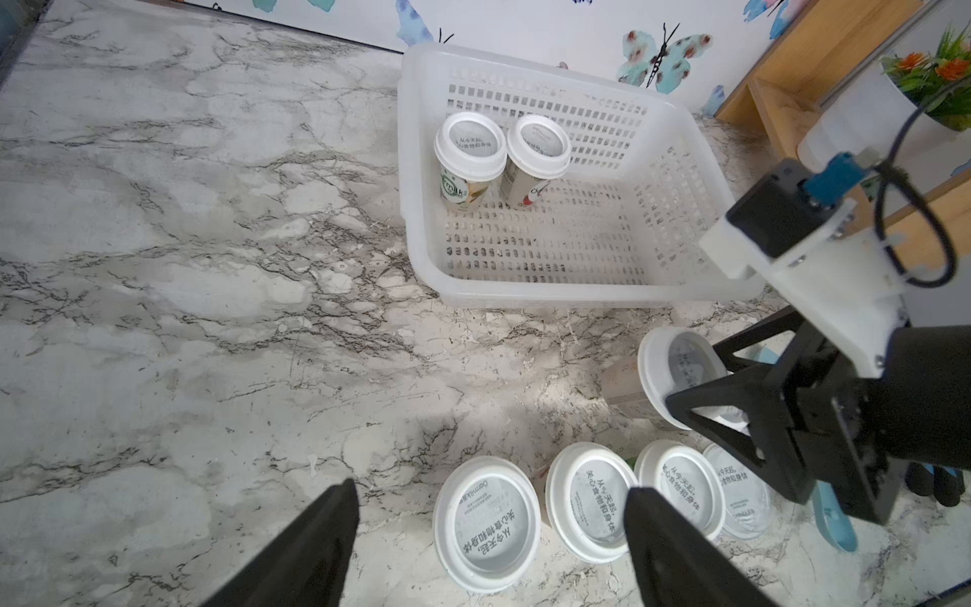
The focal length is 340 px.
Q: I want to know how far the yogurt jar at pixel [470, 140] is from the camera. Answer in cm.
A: Its depth is about 33.9cm.
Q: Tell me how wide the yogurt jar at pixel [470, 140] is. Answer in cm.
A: Just about 6.3cm.
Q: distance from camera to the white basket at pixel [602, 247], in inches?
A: Maybe 17.0in.
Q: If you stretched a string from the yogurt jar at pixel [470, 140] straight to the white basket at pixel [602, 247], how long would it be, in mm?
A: Somewhere around 205mm.
